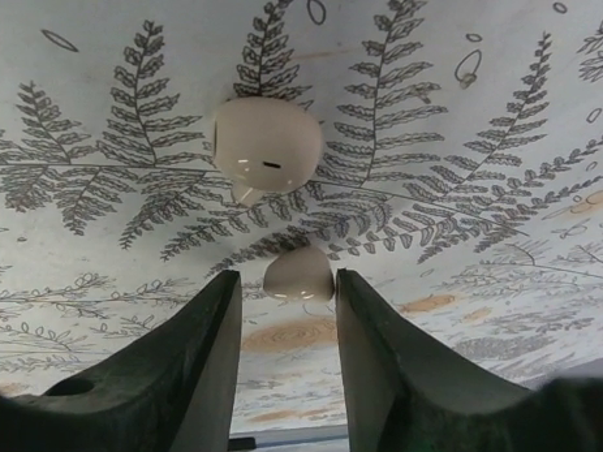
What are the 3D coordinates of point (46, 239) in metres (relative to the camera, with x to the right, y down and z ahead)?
(-0.055, 0.003, 0.120)

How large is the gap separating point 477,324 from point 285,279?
158 millimetres

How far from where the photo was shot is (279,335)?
0.226 meters

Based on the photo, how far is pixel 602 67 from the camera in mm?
102

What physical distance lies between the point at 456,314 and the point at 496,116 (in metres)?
0.155

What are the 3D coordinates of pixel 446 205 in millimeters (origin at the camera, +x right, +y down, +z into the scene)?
(37, -5, 145)

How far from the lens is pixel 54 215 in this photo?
112 mm

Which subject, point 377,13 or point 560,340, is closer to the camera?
point 377,13

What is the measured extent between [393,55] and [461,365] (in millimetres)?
48

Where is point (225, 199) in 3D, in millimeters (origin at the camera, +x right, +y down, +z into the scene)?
(-16, -6, 120)

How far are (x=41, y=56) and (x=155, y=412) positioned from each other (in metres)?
0.049

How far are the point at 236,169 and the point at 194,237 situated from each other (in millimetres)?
48

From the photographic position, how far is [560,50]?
3.77 inches

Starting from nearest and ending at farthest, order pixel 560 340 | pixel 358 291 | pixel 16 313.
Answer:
1. pixel 358 291
2. pixel 16 313
3. pixel 560 340

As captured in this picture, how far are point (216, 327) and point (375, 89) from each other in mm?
50

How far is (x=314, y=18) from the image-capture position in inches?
3.09

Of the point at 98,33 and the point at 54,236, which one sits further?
the point at 54,236

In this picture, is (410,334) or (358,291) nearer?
(410,334)

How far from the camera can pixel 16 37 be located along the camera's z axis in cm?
7.1

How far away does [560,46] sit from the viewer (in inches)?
3.73

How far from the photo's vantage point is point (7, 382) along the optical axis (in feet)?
0.699

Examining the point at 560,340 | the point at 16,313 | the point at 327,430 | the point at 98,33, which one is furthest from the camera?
the point at 327,430

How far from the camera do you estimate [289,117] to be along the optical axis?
8.8 cm
